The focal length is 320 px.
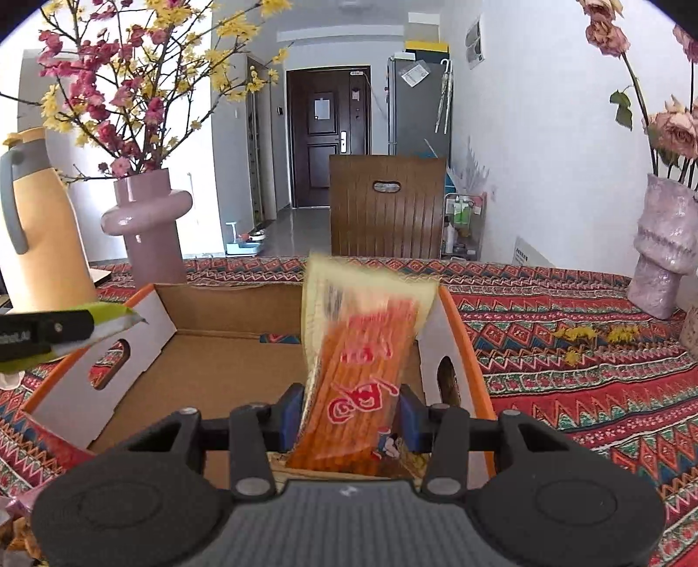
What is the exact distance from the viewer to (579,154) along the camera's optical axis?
2.459 ft

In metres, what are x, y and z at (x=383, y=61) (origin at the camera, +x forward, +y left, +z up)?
(3.322, -0.450, 3.350)

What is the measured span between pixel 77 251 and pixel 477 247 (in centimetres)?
198.2

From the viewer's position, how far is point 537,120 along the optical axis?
979 mm

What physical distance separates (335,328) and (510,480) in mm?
108

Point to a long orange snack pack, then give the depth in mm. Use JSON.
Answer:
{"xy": [362, 371], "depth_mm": 135}

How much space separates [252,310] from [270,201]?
3.548 metres

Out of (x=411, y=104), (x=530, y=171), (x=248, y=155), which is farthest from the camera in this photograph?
(x=248, y=155)

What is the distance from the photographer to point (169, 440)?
7.5cm

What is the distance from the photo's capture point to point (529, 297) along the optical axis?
43.8 centimetres

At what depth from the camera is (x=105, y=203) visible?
242.0 centimetres

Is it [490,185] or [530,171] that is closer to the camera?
[530,171]

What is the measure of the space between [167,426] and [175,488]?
3.2 cm

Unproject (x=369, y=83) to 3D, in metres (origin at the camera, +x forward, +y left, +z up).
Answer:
(3.606, -0.273, 3.151)

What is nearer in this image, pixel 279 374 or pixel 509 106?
pixel 279 374

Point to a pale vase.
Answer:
(663, 249)

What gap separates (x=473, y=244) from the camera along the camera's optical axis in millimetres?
1877

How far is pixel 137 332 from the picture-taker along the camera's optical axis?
290 millimetres

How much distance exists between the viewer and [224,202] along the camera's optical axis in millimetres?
2603
